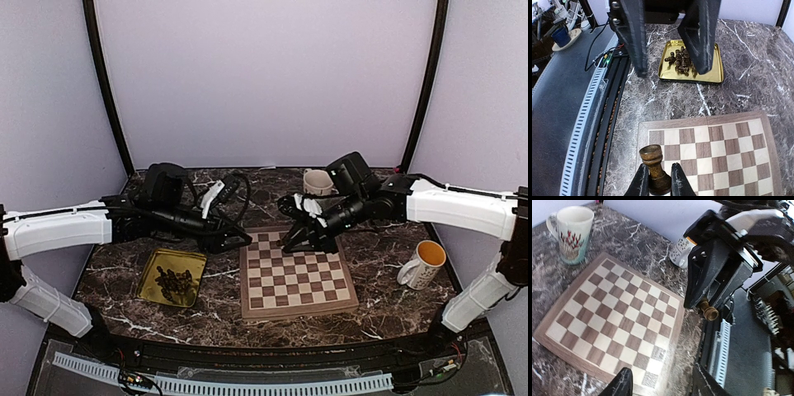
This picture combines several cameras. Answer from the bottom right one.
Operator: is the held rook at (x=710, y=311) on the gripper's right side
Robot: yes
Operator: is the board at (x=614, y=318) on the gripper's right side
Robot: no
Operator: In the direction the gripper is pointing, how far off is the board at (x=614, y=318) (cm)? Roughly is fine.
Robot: About 18cm.
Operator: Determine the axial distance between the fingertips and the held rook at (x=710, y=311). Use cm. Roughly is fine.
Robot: Roughly 5cm.
